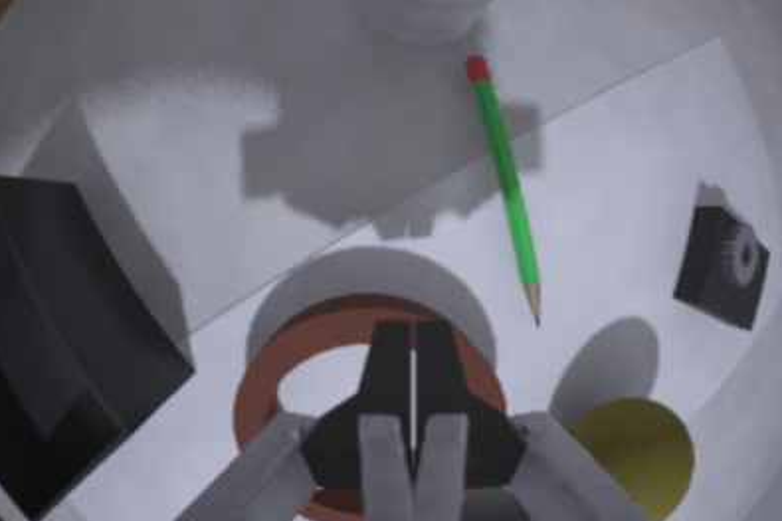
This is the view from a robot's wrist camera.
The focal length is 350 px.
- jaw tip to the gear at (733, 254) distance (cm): 16.2
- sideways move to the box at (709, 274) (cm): right 14.5
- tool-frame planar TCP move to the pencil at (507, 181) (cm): right 3.5, up 2.6
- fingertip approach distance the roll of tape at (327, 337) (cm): 1.5
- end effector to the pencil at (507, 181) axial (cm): 5.7
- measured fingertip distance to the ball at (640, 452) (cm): 9.8
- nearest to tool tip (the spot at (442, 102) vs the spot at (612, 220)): spot at (442, 102)
